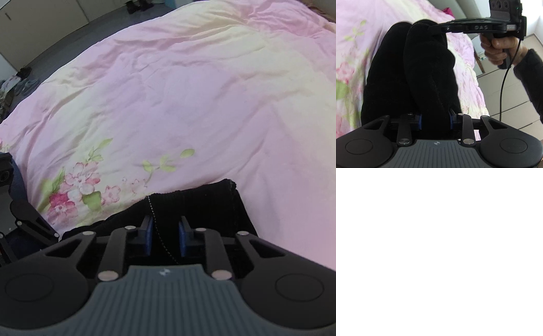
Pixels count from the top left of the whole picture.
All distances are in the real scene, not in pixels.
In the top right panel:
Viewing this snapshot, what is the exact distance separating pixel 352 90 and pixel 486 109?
0.946 meters

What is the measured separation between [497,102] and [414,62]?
6.576ft

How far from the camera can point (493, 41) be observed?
169 millimetres

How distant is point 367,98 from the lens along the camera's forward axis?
0.125m

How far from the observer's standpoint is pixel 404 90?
135mm

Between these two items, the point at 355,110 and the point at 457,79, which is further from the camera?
the point at 457,79

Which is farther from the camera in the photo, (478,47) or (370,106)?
(478,47)

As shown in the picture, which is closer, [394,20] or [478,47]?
[394,20]

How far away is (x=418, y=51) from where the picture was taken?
0.148 meters

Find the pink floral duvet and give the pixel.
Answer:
[341,29]

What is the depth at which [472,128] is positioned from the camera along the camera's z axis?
2.92 inches

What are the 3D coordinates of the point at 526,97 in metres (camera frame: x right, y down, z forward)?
(1.576, 0.252, 1.478)

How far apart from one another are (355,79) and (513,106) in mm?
2115

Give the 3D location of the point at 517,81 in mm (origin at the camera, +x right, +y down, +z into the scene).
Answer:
(1444, -30, 1621)

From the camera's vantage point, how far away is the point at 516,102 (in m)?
1.577

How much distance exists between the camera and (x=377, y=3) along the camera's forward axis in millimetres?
233

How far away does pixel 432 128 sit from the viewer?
4.31 inches

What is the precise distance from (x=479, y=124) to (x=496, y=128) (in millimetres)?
17
